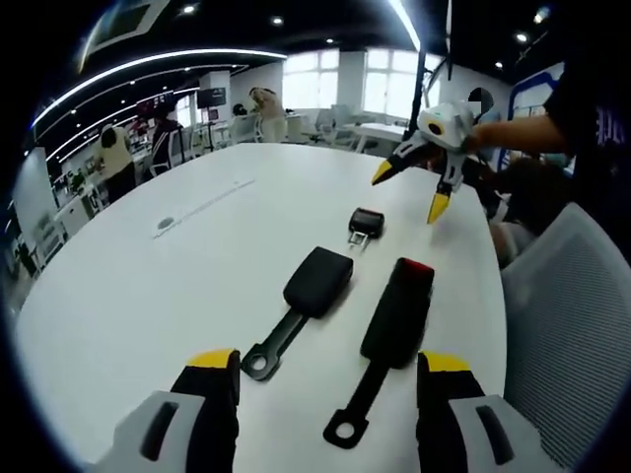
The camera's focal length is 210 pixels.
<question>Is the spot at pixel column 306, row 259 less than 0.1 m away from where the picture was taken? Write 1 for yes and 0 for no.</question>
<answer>0</answer>
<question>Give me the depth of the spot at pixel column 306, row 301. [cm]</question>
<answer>19.7 cm</answer>
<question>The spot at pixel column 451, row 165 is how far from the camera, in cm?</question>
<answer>27.3 cm</answer>
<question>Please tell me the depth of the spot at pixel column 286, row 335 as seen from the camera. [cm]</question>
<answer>18.3 cm</answer>
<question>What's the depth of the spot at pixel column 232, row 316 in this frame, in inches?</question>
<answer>7.8 in</answer>
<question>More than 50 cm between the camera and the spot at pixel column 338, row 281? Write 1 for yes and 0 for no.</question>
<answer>0</answer>
